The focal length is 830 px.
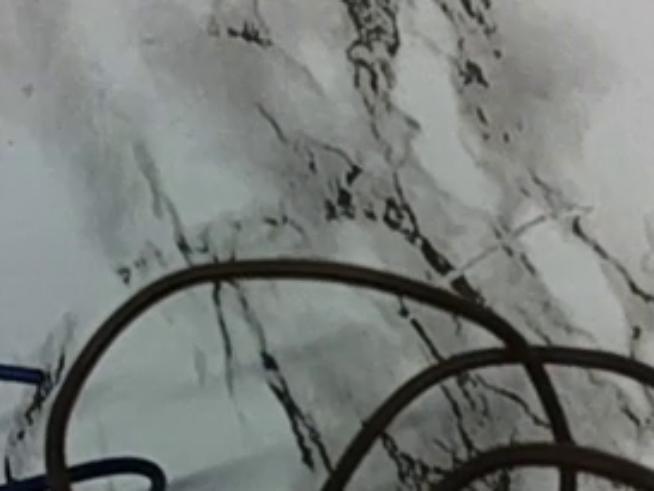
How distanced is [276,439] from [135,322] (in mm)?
27

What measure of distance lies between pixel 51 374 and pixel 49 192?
0.098ft

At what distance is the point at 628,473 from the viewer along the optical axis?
9.8 cm

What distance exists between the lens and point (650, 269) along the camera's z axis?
0.108m

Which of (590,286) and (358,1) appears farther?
(358,1)

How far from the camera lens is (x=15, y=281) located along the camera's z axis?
0.394 ft

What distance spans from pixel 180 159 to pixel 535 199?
2.07 inches

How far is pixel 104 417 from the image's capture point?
0.360 feet

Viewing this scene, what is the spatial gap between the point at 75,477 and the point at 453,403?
52 millimetres

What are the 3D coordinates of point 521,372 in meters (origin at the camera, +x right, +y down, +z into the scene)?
(0.025, 0.016, 0.105)

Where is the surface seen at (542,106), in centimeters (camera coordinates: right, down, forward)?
(3.2, -2.1, 11.9)

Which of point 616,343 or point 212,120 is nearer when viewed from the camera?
point 616,343

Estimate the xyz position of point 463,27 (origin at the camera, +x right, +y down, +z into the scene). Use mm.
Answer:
(22, -34, 127)

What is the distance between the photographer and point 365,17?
130 mm

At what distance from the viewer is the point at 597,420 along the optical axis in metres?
0.101

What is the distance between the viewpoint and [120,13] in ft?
0.451

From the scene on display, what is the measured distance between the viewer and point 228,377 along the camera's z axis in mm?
110

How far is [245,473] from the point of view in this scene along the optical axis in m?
0.104

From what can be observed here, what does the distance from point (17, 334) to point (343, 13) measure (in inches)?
2.81

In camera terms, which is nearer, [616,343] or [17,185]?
[616,343]

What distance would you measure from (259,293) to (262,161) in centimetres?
2.1
